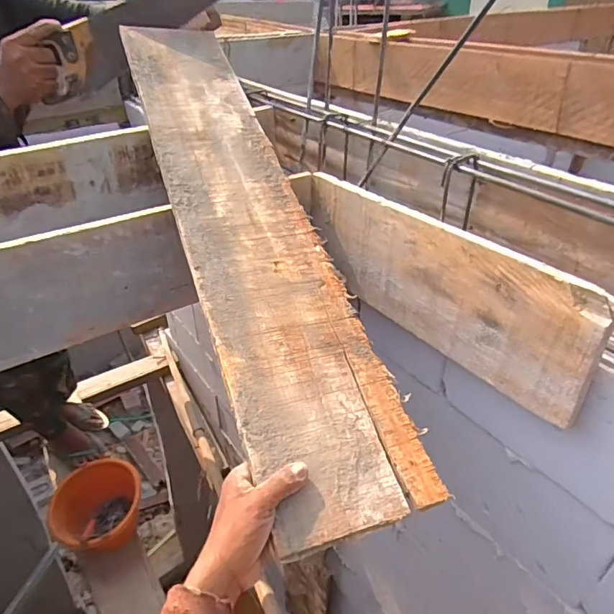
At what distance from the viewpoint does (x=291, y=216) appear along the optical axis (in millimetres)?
654

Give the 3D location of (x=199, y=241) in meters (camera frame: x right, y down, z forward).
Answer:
(-0.135, -0.083, 0.591)

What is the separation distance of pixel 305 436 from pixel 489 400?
1.037ft

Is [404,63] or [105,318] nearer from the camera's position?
[105,318]

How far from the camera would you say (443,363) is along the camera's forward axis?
709 millimetres

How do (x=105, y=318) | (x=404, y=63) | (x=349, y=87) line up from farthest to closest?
(x=349, y=87), (x=404, y=63), (x=105, y=318)

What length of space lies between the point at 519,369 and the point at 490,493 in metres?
0.272

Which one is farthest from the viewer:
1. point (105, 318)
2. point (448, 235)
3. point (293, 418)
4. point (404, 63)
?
point (404, 63)

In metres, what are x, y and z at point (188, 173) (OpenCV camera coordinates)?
(-0.167, -0.188, 0.662)

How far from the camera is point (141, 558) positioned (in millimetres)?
1311

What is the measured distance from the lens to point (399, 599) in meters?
1.125

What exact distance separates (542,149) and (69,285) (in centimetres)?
127.9

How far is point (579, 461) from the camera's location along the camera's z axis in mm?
568

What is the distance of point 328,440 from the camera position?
47.9 cm

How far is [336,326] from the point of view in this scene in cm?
56.6

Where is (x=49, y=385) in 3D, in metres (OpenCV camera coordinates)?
(-0.864, 0.262, 1.574)

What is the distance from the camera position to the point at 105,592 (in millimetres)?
1231

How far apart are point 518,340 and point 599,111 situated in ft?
3.092

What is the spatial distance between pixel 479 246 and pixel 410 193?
0.719ft

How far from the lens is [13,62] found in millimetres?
838

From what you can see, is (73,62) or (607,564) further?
(73,62)

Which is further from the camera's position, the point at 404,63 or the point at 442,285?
the point at 404,63

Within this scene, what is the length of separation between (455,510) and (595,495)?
0.278 meters
